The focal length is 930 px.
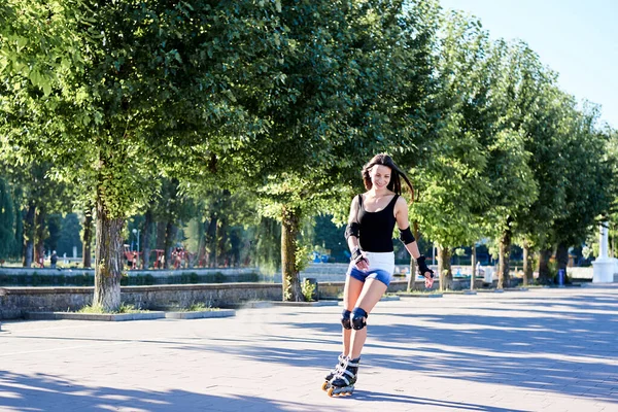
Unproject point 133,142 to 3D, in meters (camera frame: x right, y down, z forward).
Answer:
(-3.70, -1.34, 19.61)

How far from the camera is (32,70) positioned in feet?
38.7

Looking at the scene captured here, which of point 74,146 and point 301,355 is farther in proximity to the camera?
point 74,146

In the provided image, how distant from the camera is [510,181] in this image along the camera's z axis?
3994 cm

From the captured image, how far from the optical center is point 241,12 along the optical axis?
18281 millimetres

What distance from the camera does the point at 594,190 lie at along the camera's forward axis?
5350 centimetres

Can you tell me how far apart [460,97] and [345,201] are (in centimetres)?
563

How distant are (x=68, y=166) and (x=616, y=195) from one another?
47.7m

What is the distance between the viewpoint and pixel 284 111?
21.2 m

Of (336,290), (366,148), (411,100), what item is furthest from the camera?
(336,290)

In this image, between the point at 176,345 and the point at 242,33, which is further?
the point at 242,33

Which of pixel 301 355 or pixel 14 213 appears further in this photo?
pixel 14 213

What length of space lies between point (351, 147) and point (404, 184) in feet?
22.4

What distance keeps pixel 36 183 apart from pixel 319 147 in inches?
1279

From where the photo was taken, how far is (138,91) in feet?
59.4

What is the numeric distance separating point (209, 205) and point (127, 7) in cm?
3839

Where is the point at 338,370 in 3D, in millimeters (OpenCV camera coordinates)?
(266, 1491, 8438)

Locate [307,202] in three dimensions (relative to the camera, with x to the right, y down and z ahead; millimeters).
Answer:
(-44, -103, 26625)

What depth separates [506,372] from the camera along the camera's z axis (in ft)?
35.0

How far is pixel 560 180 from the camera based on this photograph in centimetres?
4731

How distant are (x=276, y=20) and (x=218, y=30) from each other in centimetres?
134

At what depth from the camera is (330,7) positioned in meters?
22.0

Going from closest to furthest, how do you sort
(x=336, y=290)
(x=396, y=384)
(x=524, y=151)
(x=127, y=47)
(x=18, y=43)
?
(x=396, y=384), (x=18, y=43), (x=127, y=47), (x=336, y=290), (x=524, y=151)
